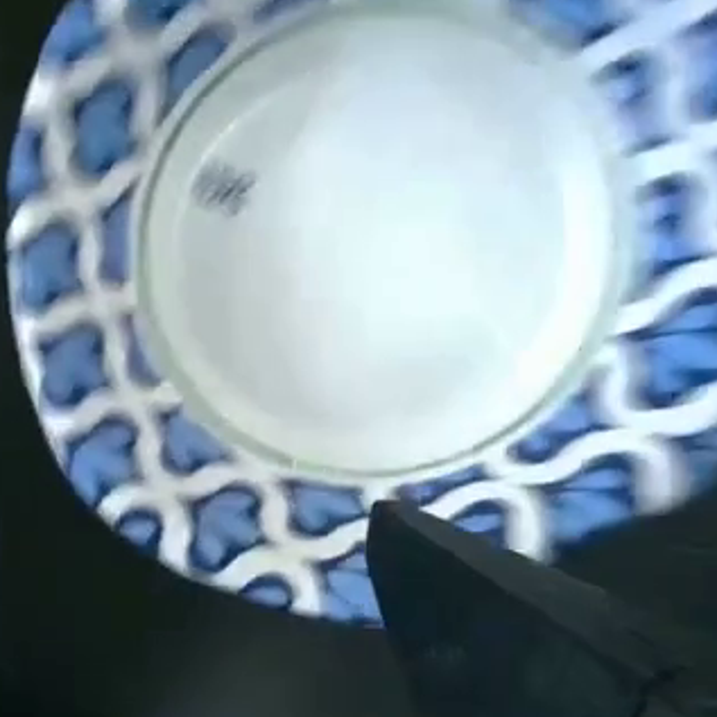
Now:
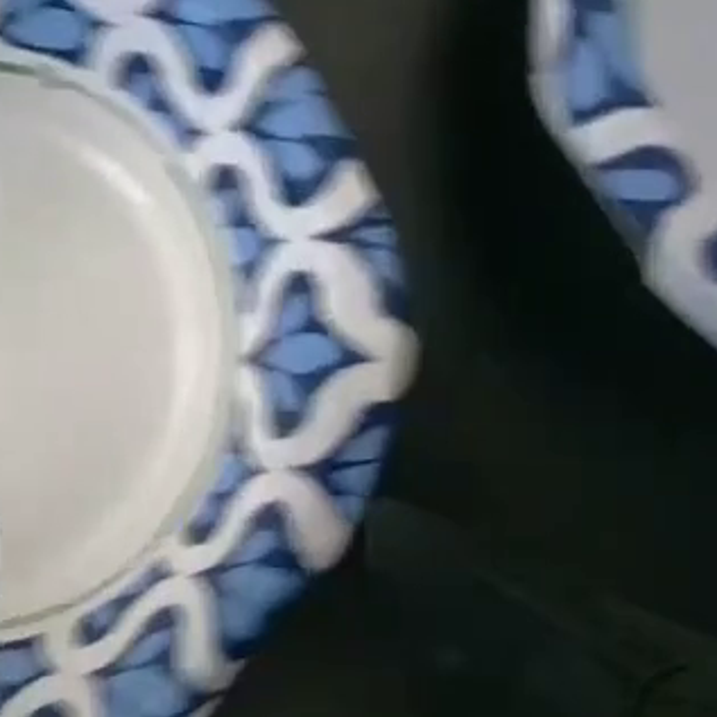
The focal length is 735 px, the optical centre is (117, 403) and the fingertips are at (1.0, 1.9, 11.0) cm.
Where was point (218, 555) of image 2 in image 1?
[549, 477]
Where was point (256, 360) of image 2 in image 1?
[637, 342]
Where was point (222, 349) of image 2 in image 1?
[594, 324]
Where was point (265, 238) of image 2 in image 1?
[693, 251]
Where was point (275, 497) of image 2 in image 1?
[624, 450]
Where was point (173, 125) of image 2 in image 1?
[635, 128]
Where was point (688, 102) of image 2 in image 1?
out of view
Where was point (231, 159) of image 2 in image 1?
[691, 176]
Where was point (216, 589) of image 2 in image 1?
[551, 500]
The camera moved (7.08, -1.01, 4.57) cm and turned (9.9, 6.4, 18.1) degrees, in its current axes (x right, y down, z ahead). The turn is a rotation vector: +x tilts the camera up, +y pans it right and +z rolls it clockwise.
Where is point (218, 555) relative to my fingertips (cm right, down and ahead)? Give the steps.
Same point in image 1: (549, 477)
Lens distortion: small
With the camera's turn undone = (549, 477) rotated by (-9.9, -6.4, -18.1) degrees = (473, 477)
Disparity in x = 473 - 218 = 255 px
Pixels from centre = 473 - 117 = 356 px
Depth = (focal length * move right - pixels from centre * move ahead) / disparity = (735 * 7.08 - 356 * 4.57) / 255 = (5203.8 - 1626.92) / 255 = 3576.88 / 255 = 14.0 cm
Right of the camera = (x - centre x) * depth / focal length = (218 - 117) * 14.0 / 735 = 1.9 cm
Down from the camera = (y - centre y) * depth / focal length = (555 - 403) * 14.0 / 735 = 2.9 cm
Offset = (right, down, depth) - fingertips = (1.9, 2.9, 14.0) - (1.0, 1.9, 11.0) = (0.9, 1.0, 3.0) cm
Would closing now pinch that exact spot? no
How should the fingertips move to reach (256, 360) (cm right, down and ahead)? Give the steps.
Same point in image 1: (637, 342)
Lens distortion: small
With the camera's turn undone = (637, 342) rotated by (-9.9, -6.4, -18.1) degrees = (495, 333)
Disparity in x = 495 - 256 = 239 px
Pixels from centre = 495 - 117 = 378 px
Depth = (focal length * move right - pixels from centre * move ahead) / disparity = (735 * 7.08 - 378 * 4.57) / 239 = (5203.8 - 1727.46) / 239 = 3476.34 / 239 = 14.5 cm
Right of the camera = (x - centre x) * depth / focal length = (256 - 117) * 14.5 / 735 = 2.7 cm
Down from the camera = (y - centre y) * depth / focal length = (360 - 403) * 14.5 / 735 = -0.8 cm
Offset = (right, down, depth) - fingertips = (2.7, -0.8, 14.5) - (1.0, 1.9, 11.0) = (1.7, -2.7, 3.5) cm
Would closing now pinch that exact spot? no
